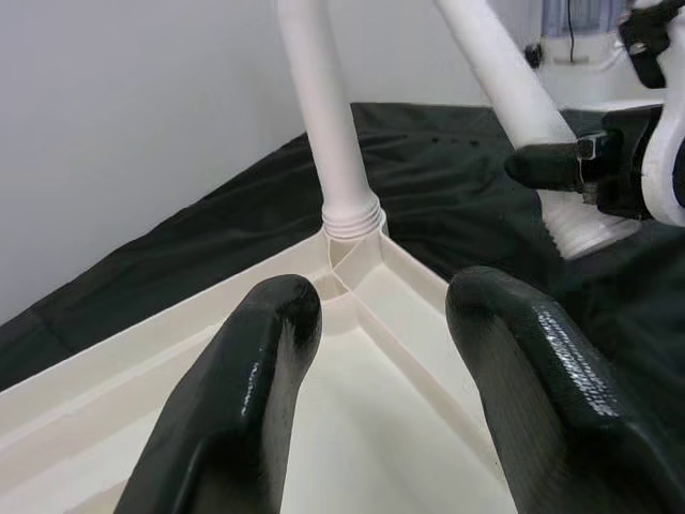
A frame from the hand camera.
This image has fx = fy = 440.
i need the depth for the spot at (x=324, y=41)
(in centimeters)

approximately 26.6 cm

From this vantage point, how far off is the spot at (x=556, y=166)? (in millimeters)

approximately 235 mm

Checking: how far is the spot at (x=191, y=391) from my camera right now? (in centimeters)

approximately 6.2 cm

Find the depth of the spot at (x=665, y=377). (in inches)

approximately 8.9 in

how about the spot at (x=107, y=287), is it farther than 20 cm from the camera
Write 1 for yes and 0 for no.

1

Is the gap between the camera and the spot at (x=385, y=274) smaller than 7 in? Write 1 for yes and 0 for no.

0

